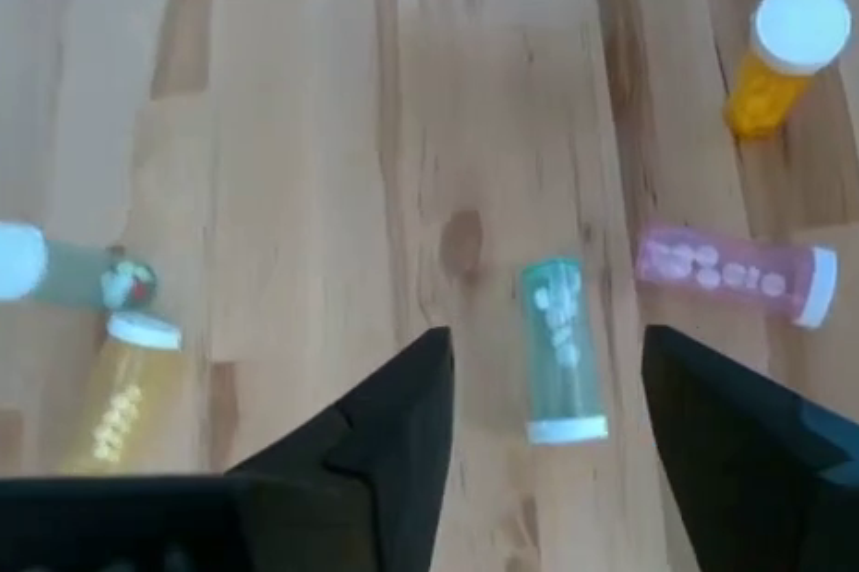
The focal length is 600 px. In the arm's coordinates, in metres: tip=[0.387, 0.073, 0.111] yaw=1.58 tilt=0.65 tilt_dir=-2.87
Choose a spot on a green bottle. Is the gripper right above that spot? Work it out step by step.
Green bottle: at (555, 355)
Going straight down, the gripper lands at: (590, 377)
Offset right in the picture ≈ -0.012 m
Offset up in the picture ≈ 0.008 m
Picture right, in the arm's axes = (cos(yaw), sin(yaw)) = (cos(1.58), sin(1.58)) = (-0.009, 1.000)
Picture up, in the arm's axes = (-sin(yaw), cos(yaw)) = (-1.000, -0.009)
Move = offset right × picture right + offset up × picture up = -0.012 × (-0.009, 1.000) + 0.008 × (-1.000, -0.009) = (-0.008, -0.012) m
Goal = tip + move = (0.387, 0.073) + (-0.008, -0.012) = (0.379, 0.061) m
Distance to move = √((-0.008)² + (-0.012)²) = 0.014 m
Lined up (within 0.02 m)? 0.014 < 0.02, so yes
